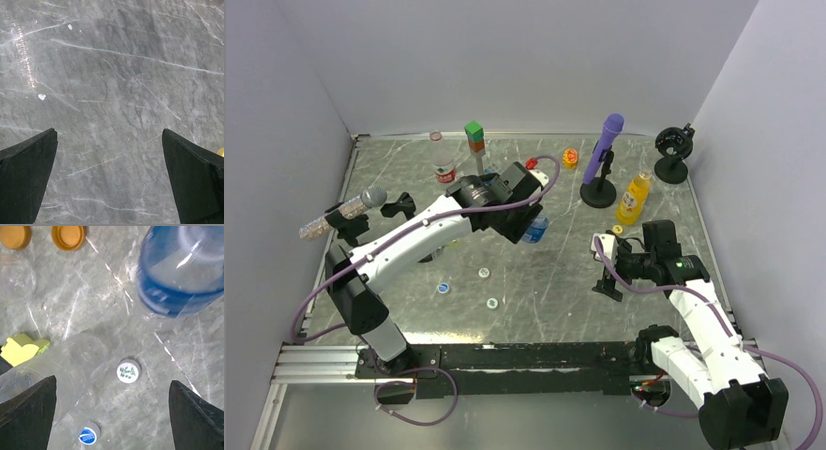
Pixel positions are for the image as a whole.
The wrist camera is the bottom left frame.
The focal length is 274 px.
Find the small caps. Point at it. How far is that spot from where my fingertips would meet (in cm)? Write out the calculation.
Where the fingertips would meet: at (113, 383), depth: about 14.9 cm
Small caps: at (127, 372), depth: about 35.5 cm
Ahead = object depth - fingertip depth = 35.5 - 14.9 = 20.6 cm
Right of the fingertips: about 1.0 cm
Down from the fingertips: about 0.9 cm
Straight-line distance = sqrt(ahead^2 + right^2 + down^2) = sqrt(20.6^2 + 1.0^2 + 0.9^2) = 20.6 cm
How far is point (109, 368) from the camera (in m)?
0.369
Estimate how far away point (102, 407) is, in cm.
38.9
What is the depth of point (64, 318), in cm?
36.3
